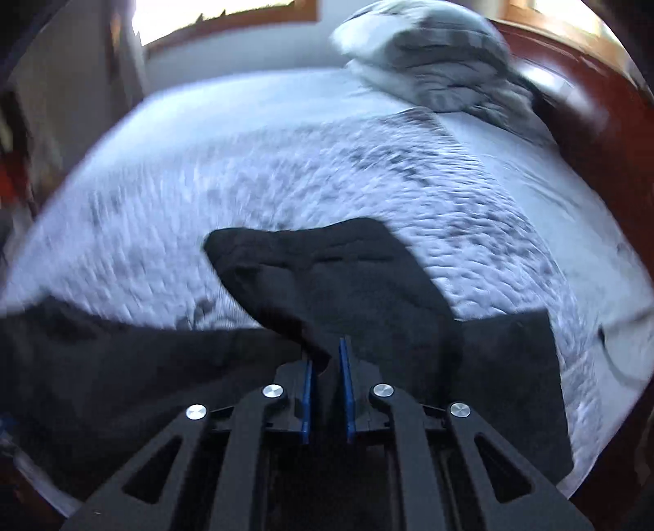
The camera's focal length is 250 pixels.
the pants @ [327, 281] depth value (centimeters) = 21.8
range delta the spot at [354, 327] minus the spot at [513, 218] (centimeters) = -10.7
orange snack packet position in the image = Not in this picture
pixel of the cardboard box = No cardboard box in this image
